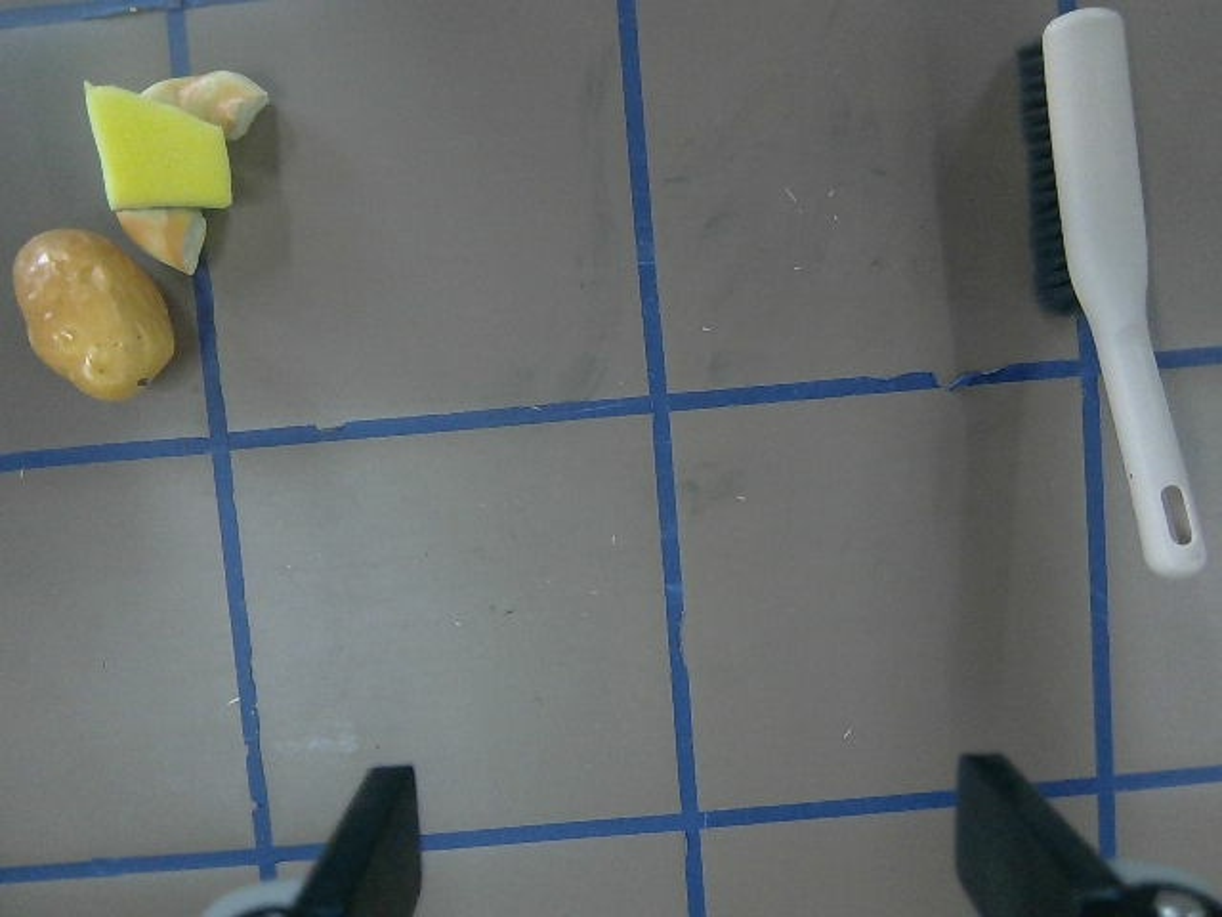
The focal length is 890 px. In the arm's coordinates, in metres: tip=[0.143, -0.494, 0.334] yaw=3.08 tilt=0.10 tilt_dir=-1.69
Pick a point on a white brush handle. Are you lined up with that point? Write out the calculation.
White brush handle: at (1083, 42)
Going straight down, the gripper lands at: (638, 563)
Error right in the image ~ 0.216 m
Error up in the image ~ 0.253 m
Image right, in the arm's axes = (cos(yaw), sin(yaw)) = (cos(3.08), sin(3.08)) = (-0.998, 0.062)
Image up, in the arm's axes = (-sin(yaw), cos(yaw)) = (-0.062, -0.998)
Move = error right * image right + error up * image up = 0.216 * (-0.998, 0.062) + 0.253 * (-0.062, -0.998) = (-0.231, -0.239) m
New position = tip + move = (0.143, -0.494) + (-0.231, -0.239) = (-0.088, -0.733) m
Length of the move = sqrt((-0.231)**2 + (-0.239)**2) = 0.332 m
Lined up (within 0.02 m)? 0.332 >= 0.02, so no
